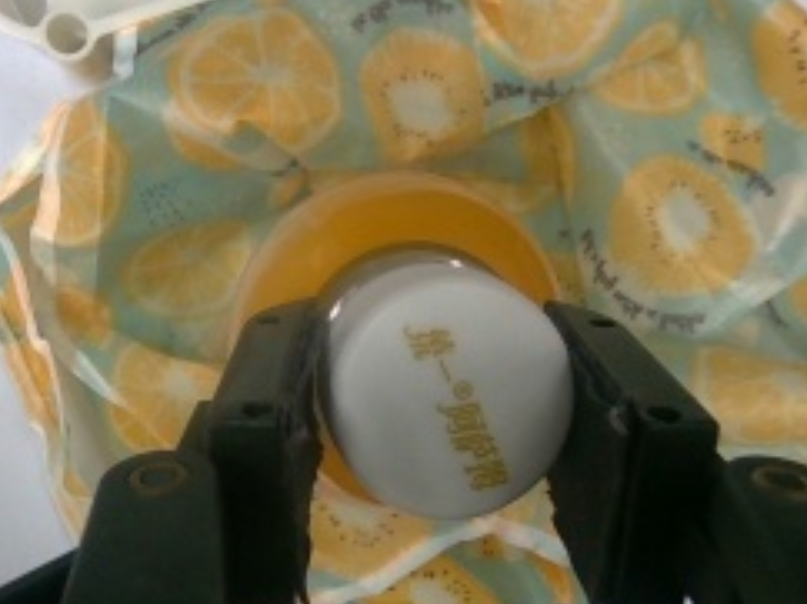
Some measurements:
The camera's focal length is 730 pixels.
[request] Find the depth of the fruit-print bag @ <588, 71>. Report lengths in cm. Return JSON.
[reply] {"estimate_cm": 23.1}
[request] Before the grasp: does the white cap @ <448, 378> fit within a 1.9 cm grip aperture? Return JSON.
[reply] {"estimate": false}
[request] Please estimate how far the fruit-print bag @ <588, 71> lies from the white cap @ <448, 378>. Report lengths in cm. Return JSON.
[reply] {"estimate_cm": 17.7}
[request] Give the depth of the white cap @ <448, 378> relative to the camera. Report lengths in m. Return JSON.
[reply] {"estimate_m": 0.090}
